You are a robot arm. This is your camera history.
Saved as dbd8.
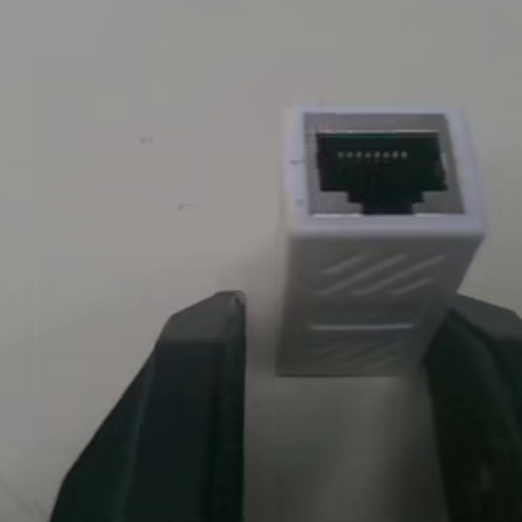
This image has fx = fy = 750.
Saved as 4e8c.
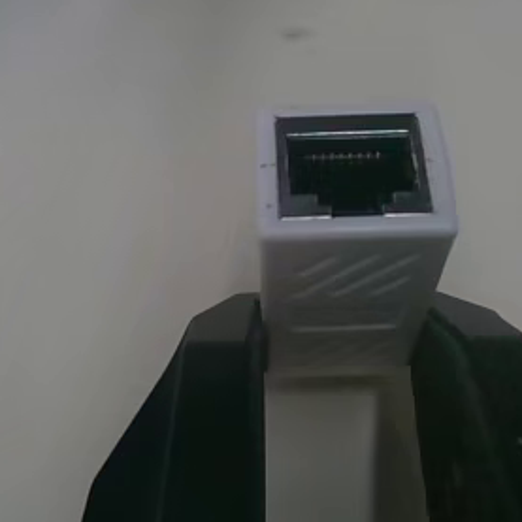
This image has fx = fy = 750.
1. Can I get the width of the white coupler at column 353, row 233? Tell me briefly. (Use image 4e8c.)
Measured across, the white coupler at column 353, row 233 comes to 2.0 cm.
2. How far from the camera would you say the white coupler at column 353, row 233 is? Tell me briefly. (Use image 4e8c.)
The distance between the lens and the white coupler at column 353, row 233 is 7.8 cm.
